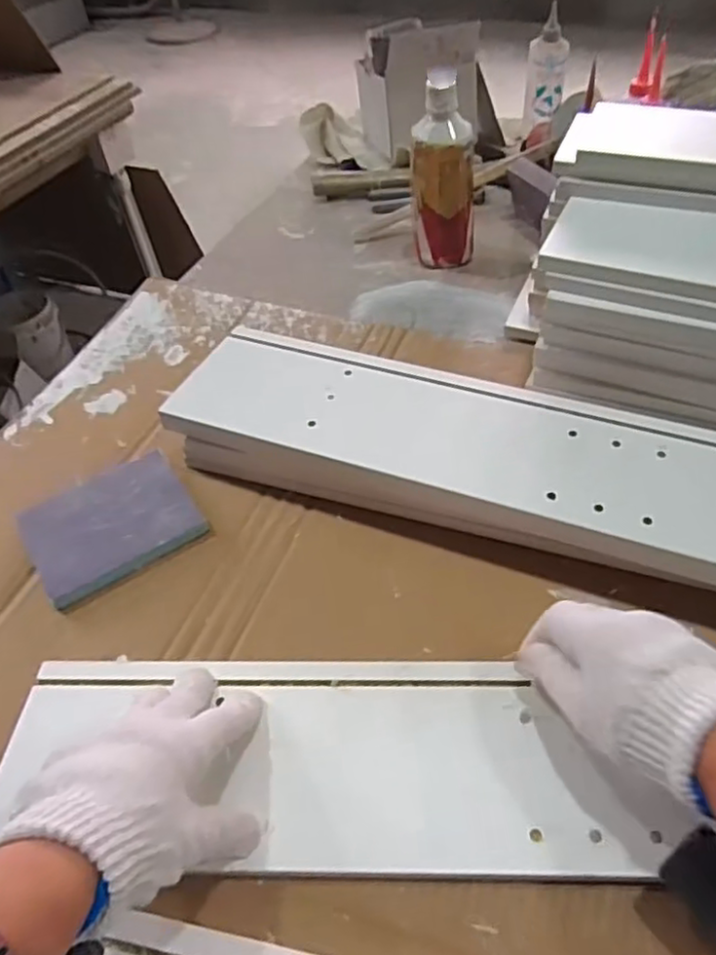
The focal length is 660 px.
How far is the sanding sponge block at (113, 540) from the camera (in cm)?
51.3
